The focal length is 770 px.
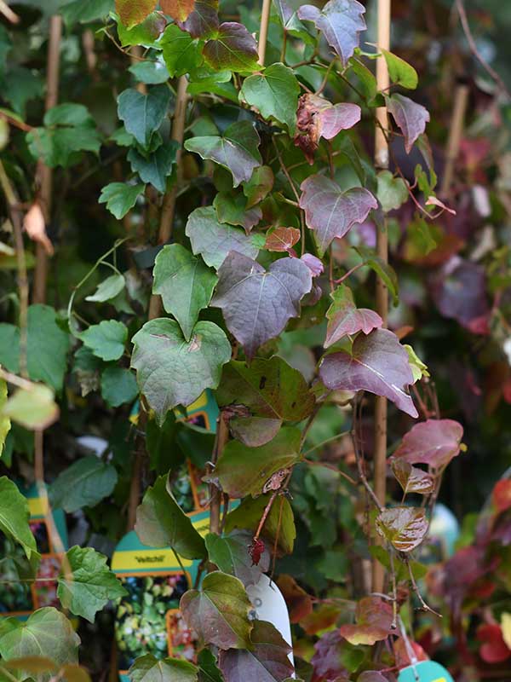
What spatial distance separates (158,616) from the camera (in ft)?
2.49

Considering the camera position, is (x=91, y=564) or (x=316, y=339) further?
(x=316, y=339)

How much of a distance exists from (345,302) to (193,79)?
245mm

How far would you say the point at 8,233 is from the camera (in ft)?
3.23

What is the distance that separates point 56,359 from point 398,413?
671 millimetres

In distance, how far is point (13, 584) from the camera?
2.82 ft

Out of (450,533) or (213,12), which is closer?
(213,12)

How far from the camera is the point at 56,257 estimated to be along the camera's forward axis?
108 cm

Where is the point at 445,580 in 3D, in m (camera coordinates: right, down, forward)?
(0.28, 0.35, 1.14)

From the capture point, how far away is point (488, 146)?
154cm

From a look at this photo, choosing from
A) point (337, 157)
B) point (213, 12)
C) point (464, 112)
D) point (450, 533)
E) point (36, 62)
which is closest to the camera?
point (213, 12)

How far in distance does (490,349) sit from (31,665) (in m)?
1.01

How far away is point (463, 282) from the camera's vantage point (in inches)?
52.7

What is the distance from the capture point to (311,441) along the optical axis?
107cm

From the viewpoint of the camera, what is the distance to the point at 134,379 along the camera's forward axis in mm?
773

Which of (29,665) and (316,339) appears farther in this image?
(316,339)

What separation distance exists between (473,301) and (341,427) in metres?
0.31

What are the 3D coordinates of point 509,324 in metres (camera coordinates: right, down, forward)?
(0.44, -0.03, 1.35)

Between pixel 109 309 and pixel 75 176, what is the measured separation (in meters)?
0.29

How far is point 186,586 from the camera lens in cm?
75

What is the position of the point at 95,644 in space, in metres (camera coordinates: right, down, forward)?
(-0.18, 0.35, 0.89)

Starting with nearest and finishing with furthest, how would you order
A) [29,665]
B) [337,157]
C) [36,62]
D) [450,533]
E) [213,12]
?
1. [29,665]
2. [213,12]
3. [337,157]
4. [36,62]
5. [450,533]

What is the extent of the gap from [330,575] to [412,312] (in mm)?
583
